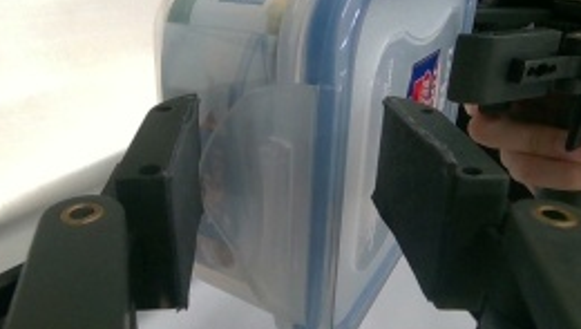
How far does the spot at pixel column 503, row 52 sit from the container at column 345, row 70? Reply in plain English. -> About 90 millimeters, straight-line.
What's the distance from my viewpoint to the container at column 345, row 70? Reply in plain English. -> 101 millimeters from the camera.
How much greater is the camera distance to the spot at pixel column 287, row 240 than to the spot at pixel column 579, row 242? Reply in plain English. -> About 49 millimeters further away.
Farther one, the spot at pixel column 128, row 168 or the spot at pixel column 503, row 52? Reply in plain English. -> The farther one is the spot at pixel column 503, row 52.
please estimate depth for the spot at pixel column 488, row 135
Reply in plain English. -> The depth is 240 millimeters.
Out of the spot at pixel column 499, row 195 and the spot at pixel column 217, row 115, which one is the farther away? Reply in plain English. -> It would be the spot at pixel column 217, row 115.
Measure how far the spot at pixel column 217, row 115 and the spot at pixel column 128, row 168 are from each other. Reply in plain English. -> About 45 millimeters.
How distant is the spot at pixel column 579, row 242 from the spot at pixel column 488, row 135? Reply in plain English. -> That's roughly 182 millimeters.
